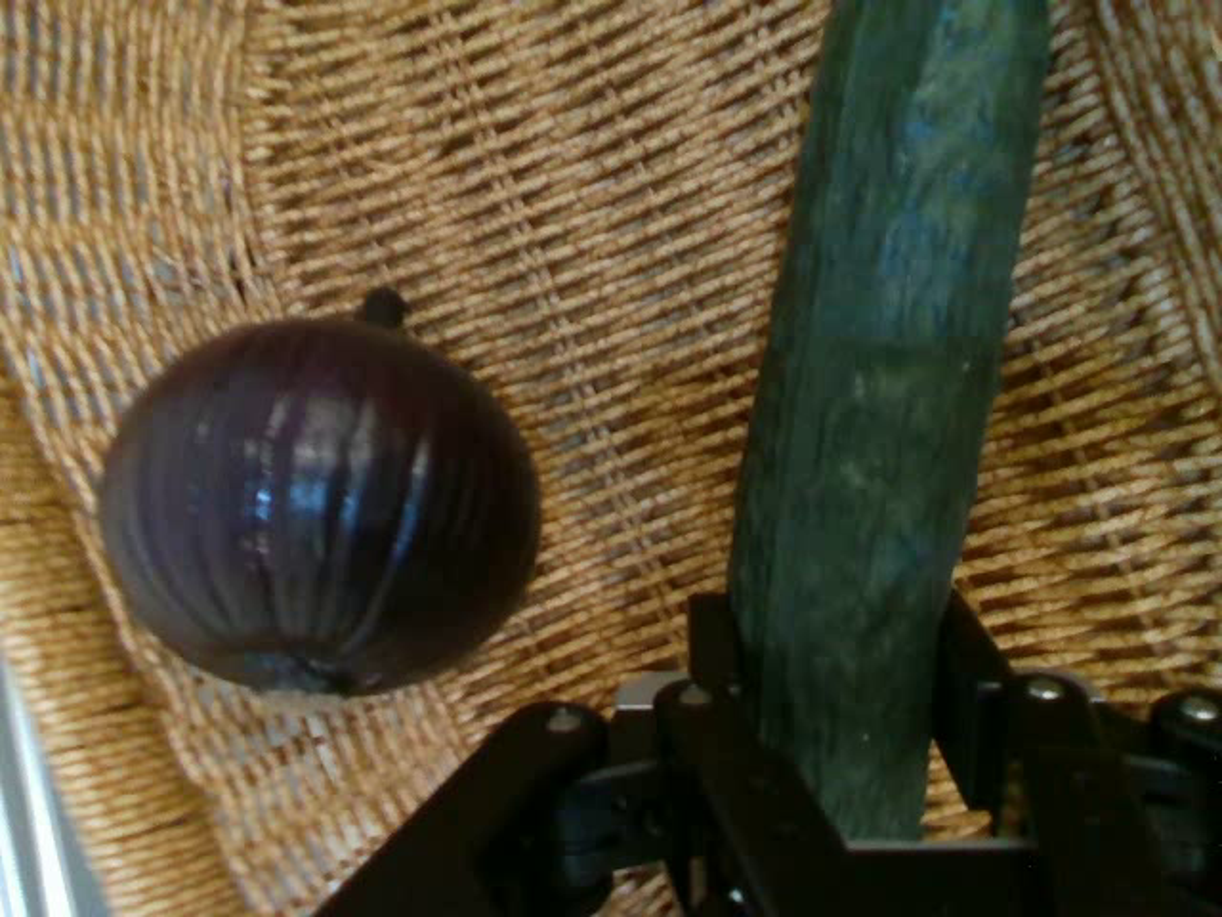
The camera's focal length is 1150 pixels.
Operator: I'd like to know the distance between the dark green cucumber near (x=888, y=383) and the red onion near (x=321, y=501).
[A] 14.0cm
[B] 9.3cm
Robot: [B]
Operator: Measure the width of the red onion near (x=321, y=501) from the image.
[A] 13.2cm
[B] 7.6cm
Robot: [B]
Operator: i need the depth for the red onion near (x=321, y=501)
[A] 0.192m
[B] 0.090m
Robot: [A]
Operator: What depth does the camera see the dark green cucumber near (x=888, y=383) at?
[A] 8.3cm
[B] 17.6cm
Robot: [B]
